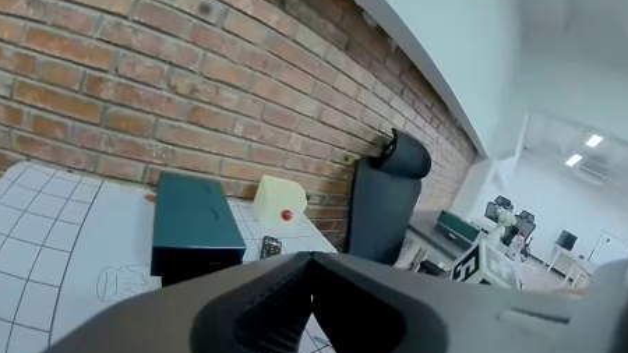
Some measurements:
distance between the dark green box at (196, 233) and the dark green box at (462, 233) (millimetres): 1270
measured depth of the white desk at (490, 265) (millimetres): 172
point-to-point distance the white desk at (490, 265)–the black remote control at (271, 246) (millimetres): 398
